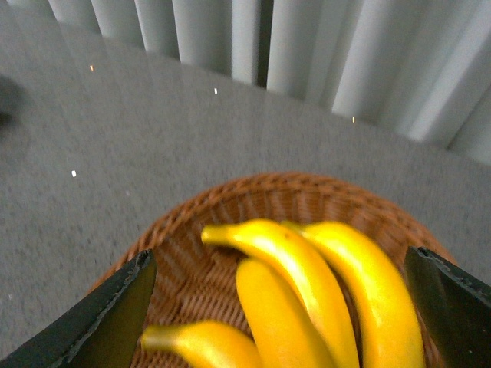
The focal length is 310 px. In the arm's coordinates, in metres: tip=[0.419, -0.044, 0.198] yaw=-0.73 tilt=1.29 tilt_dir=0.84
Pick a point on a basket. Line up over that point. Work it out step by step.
Basket: at (195, 281)
Going straight down, the gripper lands at: (251, 363)
Gap right in the picture ~ -0.047 m
Gap up in the picture ~ 0.071 m
Picture right, in the arm's axes = (cos(yaw), sin(yaw)) = (cos(-0.73), sin(-0.73)) = (0.745, -0.667)
Picture up, in the arm's axes = (-sin(yaw), cos(yaw)) = (0.667, 0.745)
Move = gap right * picture right + gap up * picture up = -0.047 * (0.745, -0.667) + 0.071 * (0.667, 0.745) = (0.012, 0.084) m
Target = tip + move = (0.419, -0.044) + (0.012, 0.084) = (0.431, 0.040) m
Distance to move = sqrt(0.012**2 + 0.084**2) = 0.085 m
Lined up to begin with (within 0.02 m)? 0.085 >= 0.02, so no
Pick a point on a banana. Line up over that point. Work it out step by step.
Banana: at (209, 344)
Going straight down, the gripper lands at: (251, 363)
Gap right in the picture ~ -0.028 m
Gap up in the picture ~ 0.010 m
Picture right, in the arm's axes = (cos(yaw), sin(yaw)) = (cos(-0.73), sin(-0.73)) = (0.745, -0.667)
Picture up, in the arm's axes = (-sin(yaw), cos(yaw)) = (0.667, 0.745)
Move = gap right * picture right + gap up * picture up = -0.028 * (0.745, -0.667) + 0.010 * (0.667, 0.745) = (-0.014, 0.026) m
Target = tip + move = (0.419, -0.044) + (-0.014, 0.026) = (0.405, -0.018) m
Distance to move = sqrt((-0.014)**2 + 0.026**2) = 0.030 m
Lined up to begin with (within 0.02 m)? 0.030 >= 0.02, so no
